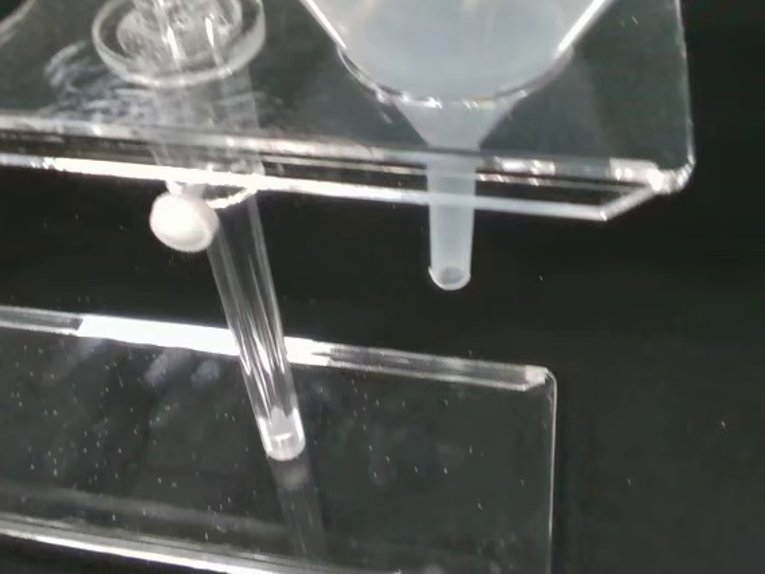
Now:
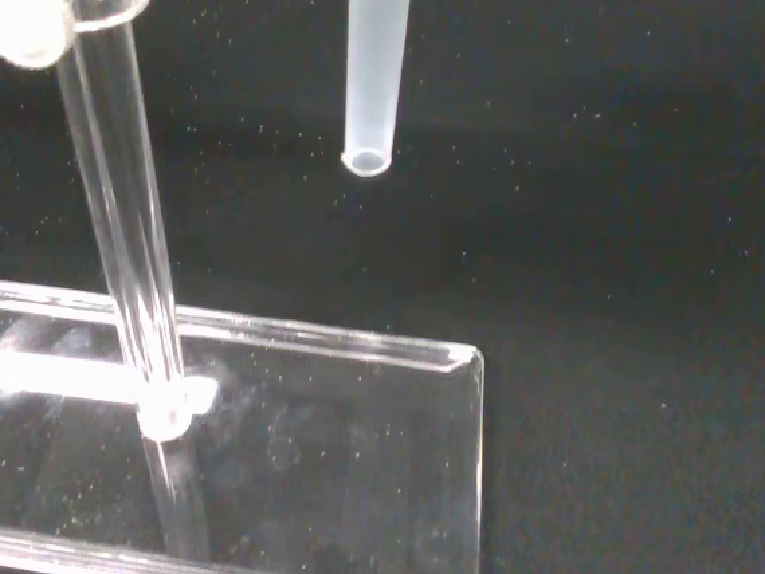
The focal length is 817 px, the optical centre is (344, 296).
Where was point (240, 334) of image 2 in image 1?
[342, 362]
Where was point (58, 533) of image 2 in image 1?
[206, 538]
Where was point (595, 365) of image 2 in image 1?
[658, 382]
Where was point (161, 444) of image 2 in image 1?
[283, 463]
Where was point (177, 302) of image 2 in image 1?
[286, 335]
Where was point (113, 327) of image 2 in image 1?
[235, 359]
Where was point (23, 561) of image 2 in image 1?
[181, 561]
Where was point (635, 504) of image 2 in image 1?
[690, 512]
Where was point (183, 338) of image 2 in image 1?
[293, 368]
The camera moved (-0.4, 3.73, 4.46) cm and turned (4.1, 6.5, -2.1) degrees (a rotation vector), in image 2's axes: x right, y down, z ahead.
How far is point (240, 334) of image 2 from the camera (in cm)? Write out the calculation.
Match in image 1: (342, 362)
Lens distortion: small
Without the rotation = (342, 362) rotated by (-4.1, -6.5, 2.1) degrees = (245, 420)
Parallax in y = 420 - 334 = 86 px
Pixels from centre = 420 - 296 = 124 px
Depth = (focal length * move down - pixels from centre * move ahead) / parallax = (817 * 3.73 - 124 * 4.46) / 86 = (3047.41 - 553.04) / 86 = 2494.37 / 86 = 29.0 cm
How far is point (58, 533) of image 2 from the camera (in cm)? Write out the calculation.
Match in image 1: (206, 538)
Lens distortion: small
Without the rotation = (206, 538) rotated by (-4.1, -6.5, 2.1) degrees = (93, 603)
Parallax in y = 603 - 533 = 70 px
Pixels from centre = 603 - 296 = 307 px
Depth = (focal length * move down - pixels from centre * move ahead) / parallax = (817 * 3.73 - 307 * 4.46) / 70 = (3047.41 - 1369.22) / 70 = 1678.19 / 70 = 24.0 cm
